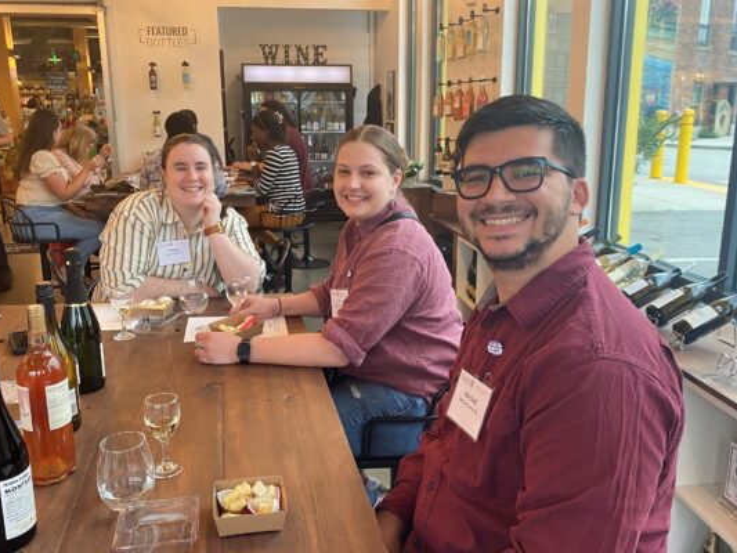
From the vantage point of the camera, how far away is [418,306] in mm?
2057

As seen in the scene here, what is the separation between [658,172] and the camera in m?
3.25

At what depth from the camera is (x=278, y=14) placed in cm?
898

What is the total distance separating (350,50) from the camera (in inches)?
364

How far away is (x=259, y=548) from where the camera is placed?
110cm

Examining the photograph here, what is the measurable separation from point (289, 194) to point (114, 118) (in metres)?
3.08

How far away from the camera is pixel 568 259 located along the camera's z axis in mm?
1145

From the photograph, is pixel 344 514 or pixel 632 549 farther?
pixel 344 514

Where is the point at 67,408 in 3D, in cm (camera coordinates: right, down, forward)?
(-58, 25, 130)

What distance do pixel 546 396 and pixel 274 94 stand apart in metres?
8.38

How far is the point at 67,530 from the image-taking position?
44.8 inches

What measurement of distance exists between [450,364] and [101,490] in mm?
1258

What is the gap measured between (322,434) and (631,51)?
8.93ft

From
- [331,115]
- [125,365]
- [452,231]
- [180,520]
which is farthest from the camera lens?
[331,115]

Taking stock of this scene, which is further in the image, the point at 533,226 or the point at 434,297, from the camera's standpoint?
the point at 434,297

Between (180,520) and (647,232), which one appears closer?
(180,520)

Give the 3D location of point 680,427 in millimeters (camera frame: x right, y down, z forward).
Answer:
(467, 226, 1012)

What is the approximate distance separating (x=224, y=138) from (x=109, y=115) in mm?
1464

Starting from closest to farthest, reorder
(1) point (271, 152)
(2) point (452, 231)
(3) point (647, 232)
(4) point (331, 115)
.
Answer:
(3) point (647, 232) → (2) point (452, 231) → (1) point (271, 152) → (4) point (331, 115)

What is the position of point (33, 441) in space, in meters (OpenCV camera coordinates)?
(-0.63, 0.31, 1.28)

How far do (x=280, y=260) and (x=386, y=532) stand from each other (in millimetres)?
2067

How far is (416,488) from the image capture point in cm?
151

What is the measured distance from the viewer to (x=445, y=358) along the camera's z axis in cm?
216
